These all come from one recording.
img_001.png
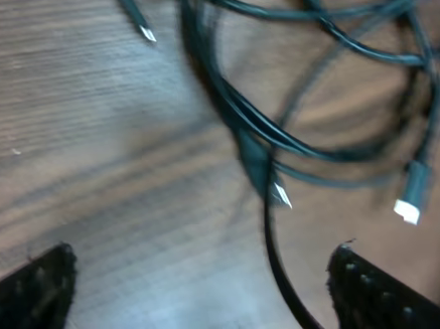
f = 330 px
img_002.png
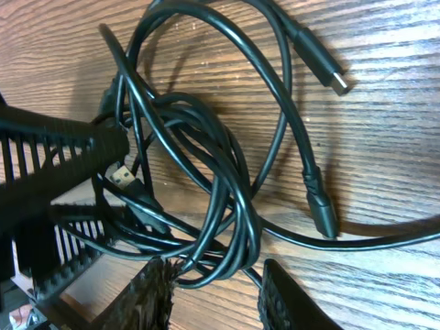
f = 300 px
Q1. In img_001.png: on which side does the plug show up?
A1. right

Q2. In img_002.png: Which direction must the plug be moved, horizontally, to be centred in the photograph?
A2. left

